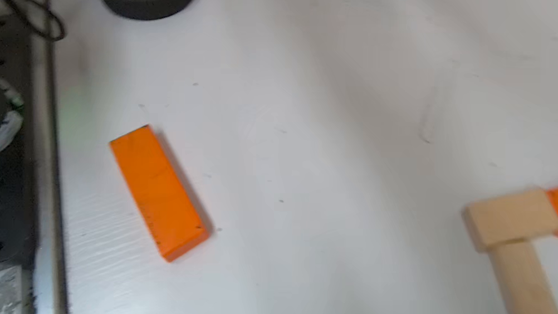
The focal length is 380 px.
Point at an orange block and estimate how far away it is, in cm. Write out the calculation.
Location: (174, 220)
Endpoints: (136, 203), (180, 182)
Size in the image = √((180 - 136)² + (203 - 182)²) = 49 px
Real size ≈ 3.0 cm
Distance = focal length × real size / size in the image = 380 × 3.0 / 49 = 23.3 cm
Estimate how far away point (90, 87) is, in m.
0.294
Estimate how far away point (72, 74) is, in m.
0.300
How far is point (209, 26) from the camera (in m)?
0.336
